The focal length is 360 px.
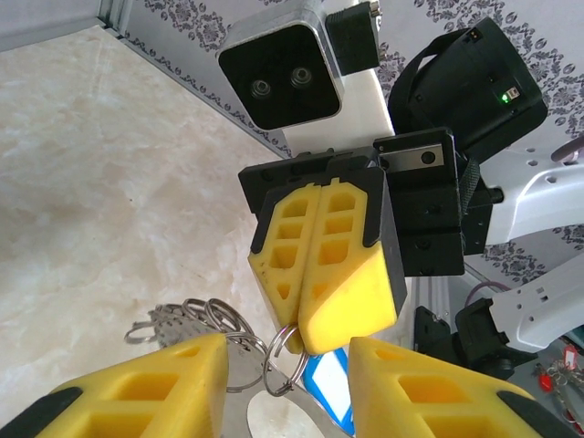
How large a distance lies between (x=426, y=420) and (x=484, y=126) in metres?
0.197

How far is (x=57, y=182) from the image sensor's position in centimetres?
40.2

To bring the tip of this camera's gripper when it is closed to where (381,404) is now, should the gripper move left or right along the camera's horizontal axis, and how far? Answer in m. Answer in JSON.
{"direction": "right", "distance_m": 0.017}

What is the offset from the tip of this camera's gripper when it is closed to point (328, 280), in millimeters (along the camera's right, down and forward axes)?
(13, -15, 21)

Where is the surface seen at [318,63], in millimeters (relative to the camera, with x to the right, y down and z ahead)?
(12, -60, 135)

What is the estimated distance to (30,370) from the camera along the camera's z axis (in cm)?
29.3

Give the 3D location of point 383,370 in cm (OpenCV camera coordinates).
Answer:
(2.0, 3.0, 7.2)

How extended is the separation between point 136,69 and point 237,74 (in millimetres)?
543

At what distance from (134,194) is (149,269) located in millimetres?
106

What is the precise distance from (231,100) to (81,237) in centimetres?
44.3

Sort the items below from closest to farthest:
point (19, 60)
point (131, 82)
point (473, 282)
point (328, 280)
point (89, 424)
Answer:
point (89, 424) < point (328, 280) < point (19, 60) < point (131, 82) < point (473, 282)

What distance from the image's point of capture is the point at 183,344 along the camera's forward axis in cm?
8.4

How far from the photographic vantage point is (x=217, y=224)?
490 mm

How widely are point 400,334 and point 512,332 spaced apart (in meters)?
0.166

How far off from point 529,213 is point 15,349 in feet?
1.378

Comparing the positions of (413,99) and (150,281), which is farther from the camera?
(150,281)

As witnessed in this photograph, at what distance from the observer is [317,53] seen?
0.132m

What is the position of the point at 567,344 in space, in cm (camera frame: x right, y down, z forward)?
(59.9, 26.1, 75.6)

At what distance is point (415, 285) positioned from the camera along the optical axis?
2.112 ft

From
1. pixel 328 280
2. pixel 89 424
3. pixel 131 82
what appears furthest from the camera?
pixel 131 82

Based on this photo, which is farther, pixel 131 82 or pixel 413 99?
pixel 131 82

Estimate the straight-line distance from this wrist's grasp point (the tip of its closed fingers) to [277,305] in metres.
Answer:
0.026

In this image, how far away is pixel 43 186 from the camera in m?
0.392

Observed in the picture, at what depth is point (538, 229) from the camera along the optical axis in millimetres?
271

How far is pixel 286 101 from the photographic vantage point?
0.151m

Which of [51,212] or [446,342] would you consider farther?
[446,342]

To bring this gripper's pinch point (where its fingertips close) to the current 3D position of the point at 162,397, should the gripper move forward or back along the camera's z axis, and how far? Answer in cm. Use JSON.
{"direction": "back", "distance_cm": 2.1}
